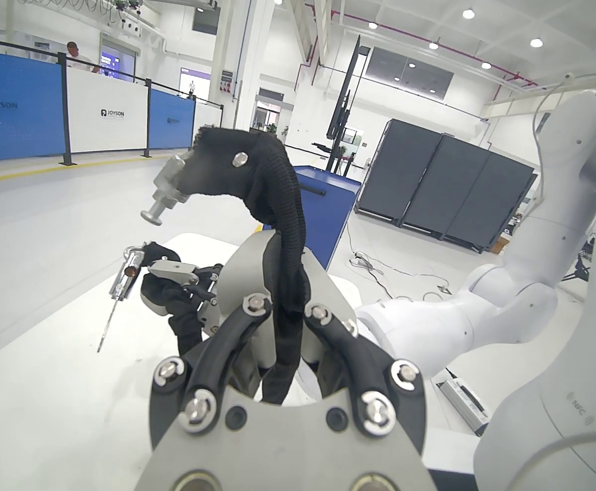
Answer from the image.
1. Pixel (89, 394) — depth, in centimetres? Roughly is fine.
28 cm.
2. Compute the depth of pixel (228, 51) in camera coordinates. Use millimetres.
Roughly 4705 mm.
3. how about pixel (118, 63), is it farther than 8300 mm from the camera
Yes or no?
No
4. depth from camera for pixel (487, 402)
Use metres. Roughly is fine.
That's 1.28 m.
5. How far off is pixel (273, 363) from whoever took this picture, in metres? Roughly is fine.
Its depth is about 0.10 m.
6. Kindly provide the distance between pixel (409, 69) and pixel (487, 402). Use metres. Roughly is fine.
6.94 m or so.
